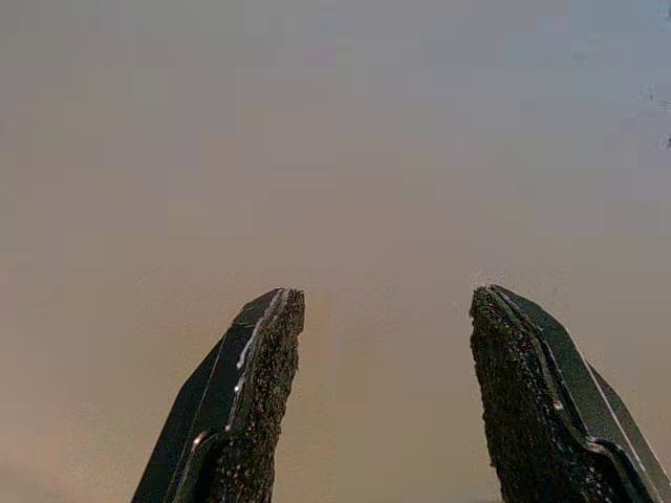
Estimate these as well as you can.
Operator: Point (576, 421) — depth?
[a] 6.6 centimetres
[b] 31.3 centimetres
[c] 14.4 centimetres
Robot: [a] 6.6 centimetres
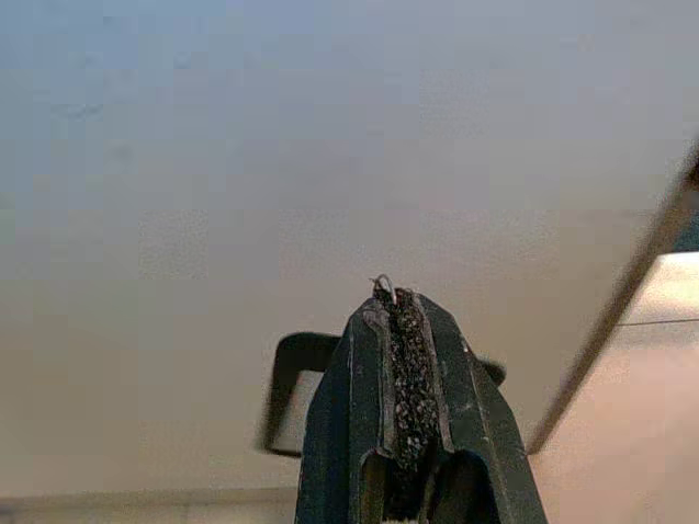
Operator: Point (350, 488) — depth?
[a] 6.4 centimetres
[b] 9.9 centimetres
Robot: [a] 6.4 centimetres
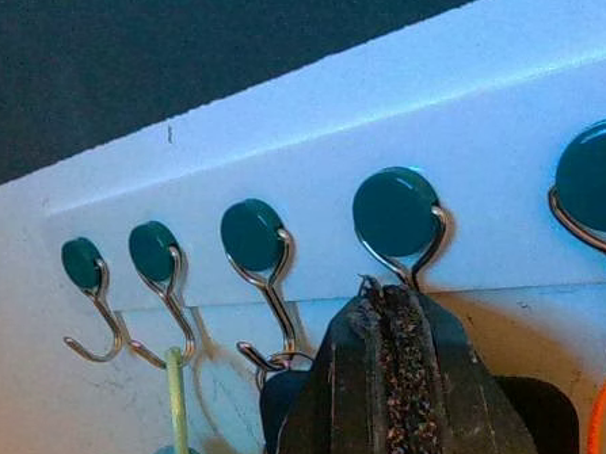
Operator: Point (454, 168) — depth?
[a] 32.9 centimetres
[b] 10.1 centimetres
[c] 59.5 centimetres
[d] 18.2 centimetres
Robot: [b] 10.1 centimetres
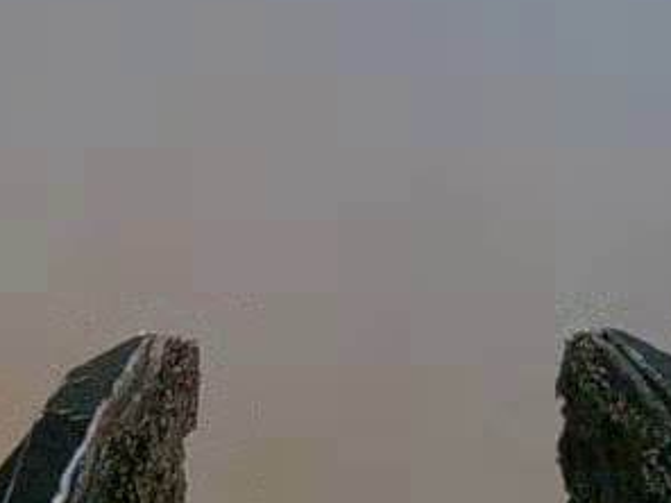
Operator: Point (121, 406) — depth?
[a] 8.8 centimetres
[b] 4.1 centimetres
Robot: [a] 8.8 centimetres
